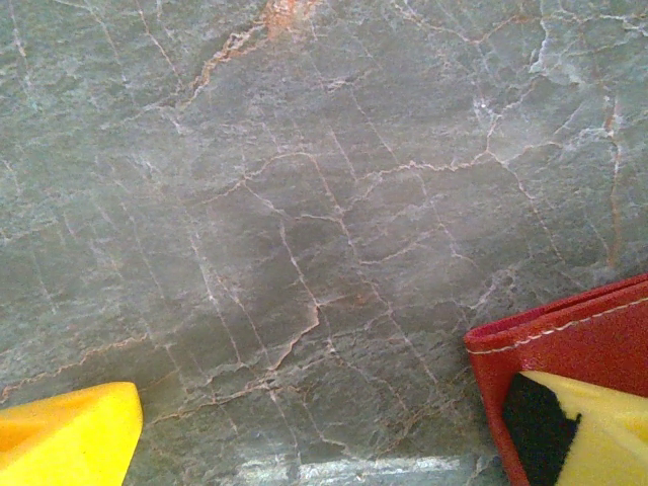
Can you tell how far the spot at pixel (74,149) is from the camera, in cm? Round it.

9cm

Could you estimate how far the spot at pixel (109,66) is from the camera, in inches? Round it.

4in

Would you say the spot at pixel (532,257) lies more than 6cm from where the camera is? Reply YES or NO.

YES

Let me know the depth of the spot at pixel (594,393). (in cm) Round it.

8cm

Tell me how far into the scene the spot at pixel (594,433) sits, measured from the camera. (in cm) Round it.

7cm

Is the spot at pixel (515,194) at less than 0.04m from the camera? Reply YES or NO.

NO

